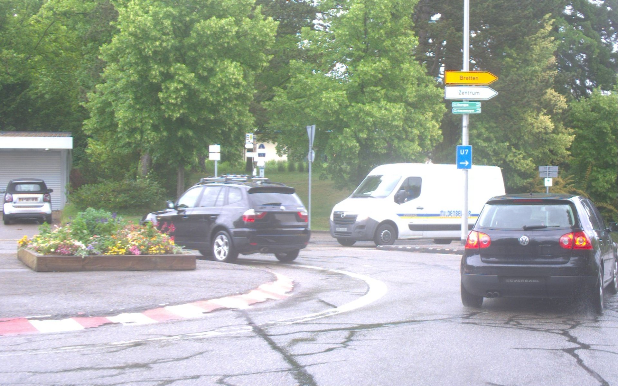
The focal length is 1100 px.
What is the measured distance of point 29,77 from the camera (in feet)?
195

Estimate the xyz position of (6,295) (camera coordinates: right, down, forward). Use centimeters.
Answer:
(-372, 131, 1367)

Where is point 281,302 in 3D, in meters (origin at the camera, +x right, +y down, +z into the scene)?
(-0.34, 1.49, 14.63)

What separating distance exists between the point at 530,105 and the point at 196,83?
50.7 feet

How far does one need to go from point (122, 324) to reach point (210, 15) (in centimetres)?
2667

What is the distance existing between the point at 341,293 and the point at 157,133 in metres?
21.1

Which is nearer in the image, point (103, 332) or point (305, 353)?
point (305, 353)

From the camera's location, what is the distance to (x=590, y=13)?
60781 mm

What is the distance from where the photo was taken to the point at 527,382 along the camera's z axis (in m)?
8.70

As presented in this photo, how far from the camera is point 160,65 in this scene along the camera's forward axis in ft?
117

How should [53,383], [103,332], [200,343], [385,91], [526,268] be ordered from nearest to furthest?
[53,383] < [200,343] < [103,332] < [526,268] < [385,91]

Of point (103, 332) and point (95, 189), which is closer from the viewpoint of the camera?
point (103, 332)

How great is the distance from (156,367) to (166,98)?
94.4 ft

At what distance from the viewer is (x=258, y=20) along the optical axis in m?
38.1

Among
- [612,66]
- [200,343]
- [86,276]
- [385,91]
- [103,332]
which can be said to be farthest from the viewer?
[612,66]

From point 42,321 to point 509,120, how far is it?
3682 centimetres

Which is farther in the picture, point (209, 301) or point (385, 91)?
point (385, 91)

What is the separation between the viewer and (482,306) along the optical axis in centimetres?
1351

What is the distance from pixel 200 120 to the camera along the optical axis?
36625mm

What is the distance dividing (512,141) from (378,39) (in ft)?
27.4

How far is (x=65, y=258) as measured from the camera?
55.8 ft

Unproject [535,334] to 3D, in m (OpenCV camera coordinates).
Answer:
(2.42, 1.53, 11.68)

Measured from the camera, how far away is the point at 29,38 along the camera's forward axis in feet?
203
